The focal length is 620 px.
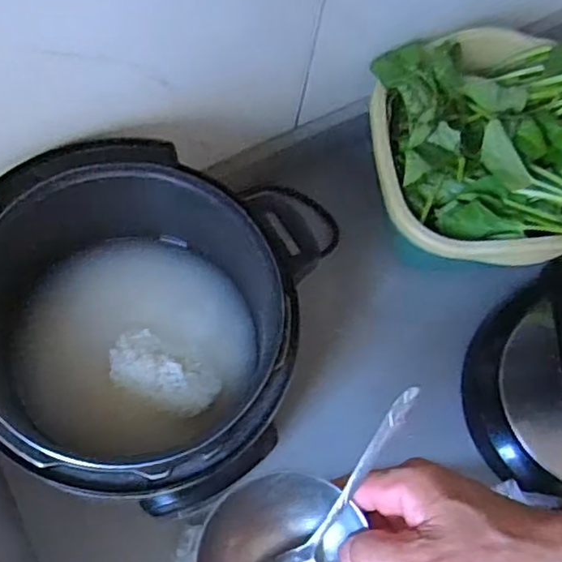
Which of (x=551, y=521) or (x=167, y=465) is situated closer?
(x=551, y=521)

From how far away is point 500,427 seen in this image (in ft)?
2.204

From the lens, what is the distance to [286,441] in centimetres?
65.5

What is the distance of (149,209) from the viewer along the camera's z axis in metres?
0.543

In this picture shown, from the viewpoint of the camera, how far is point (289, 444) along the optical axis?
653 millimetres

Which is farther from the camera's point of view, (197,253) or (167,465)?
(197,253)

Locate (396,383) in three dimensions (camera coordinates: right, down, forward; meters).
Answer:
(0.120, 0.114, 0.678)

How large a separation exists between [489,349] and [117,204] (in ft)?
1.401

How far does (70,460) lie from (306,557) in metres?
0.177

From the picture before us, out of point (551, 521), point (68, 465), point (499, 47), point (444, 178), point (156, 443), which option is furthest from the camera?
point (499, 47)

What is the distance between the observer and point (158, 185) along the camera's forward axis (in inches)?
21.27

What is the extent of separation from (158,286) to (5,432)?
7.51 inches

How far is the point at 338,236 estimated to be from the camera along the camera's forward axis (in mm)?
728

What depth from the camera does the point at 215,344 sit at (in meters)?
0.549

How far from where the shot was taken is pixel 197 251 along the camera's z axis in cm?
55.3

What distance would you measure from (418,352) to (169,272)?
0.291 m

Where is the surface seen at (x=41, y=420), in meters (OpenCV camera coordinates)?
(-0.205, 0.118, 0.501)

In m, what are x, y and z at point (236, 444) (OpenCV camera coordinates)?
(-0.034, 0.122, 0.446)

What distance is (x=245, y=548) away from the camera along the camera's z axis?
14.51 inches

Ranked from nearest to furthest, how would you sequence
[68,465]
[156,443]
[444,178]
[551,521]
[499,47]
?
[551,521] < [68,465] < [156,443] < [444,178] < [499,47]

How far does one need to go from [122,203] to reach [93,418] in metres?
0.184

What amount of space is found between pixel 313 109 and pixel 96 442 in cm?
46.1
